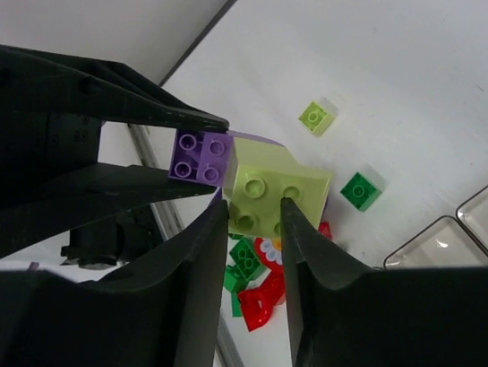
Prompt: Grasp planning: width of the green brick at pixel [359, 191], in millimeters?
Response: 34 millimeters

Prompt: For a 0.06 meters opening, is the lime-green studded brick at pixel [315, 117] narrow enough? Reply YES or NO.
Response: YES

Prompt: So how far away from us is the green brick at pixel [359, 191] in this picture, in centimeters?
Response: 40.1 centimeters

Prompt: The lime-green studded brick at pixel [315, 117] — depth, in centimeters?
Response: 45.8 centimeters

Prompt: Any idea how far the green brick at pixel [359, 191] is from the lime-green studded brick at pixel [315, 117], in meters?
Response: 0.114 meters

